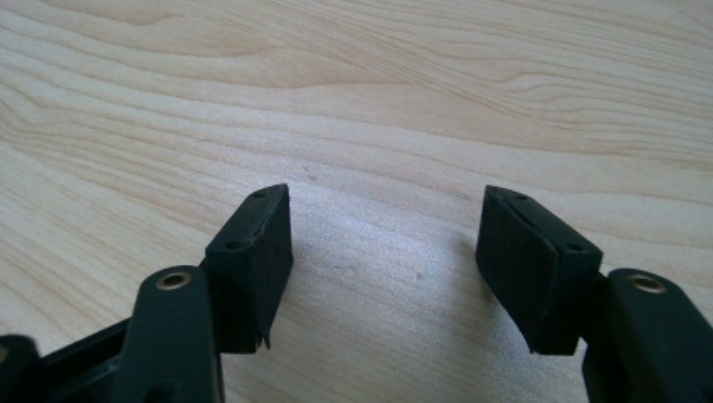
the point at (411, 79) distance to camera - 0.143 m
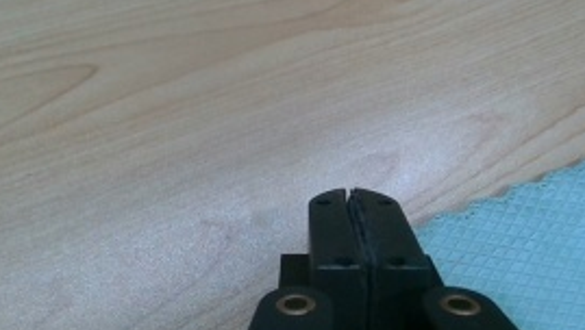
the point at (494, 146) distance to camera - 0.138 m
